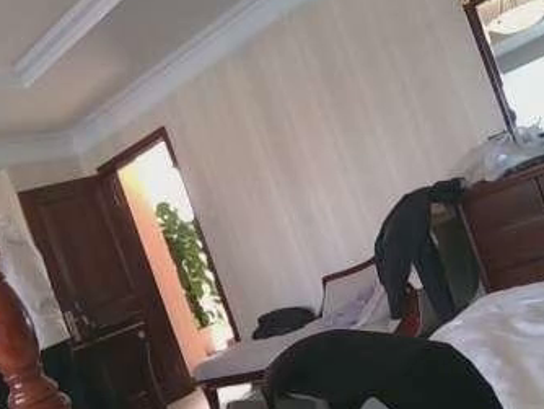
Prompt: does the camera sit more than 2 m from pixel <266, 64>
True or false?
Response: true

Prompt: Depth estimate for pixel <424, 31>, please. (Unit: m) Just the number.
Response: 3.656

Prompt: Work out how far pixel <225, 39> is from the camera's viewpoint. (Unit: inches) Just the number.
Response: 176.6

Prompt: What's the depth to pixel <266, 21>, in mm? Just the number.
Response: 4275

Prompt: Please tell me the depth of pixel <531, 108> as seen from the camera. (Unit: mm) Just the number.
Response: 3335

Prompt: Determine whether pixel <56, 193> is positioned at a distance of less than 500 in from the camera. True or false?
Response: true

